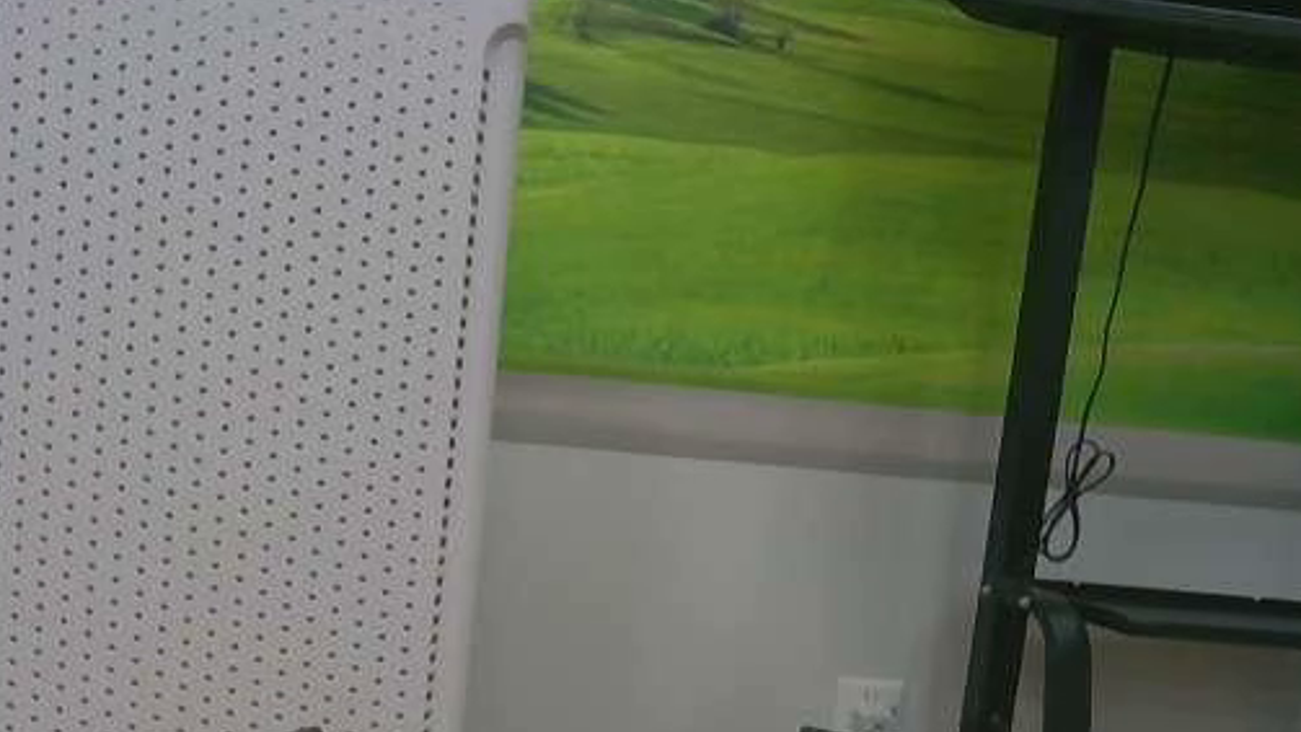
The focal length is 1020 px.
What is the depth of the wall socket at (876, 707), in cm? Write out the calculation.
Actual span ≈ 9.1 cm
Edges: (837, 702), (906, 712)
Span in pixels = √((906 - 837)² + (712 - 702)²) = 70 px
Depth = focal length · actual span / span in pixels = 1020 · 9.1 / 70 = 132.6 cm
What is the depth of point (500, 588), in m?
1.262
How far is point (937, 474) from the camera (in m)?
1.266
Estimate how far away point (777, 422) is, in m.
1.253
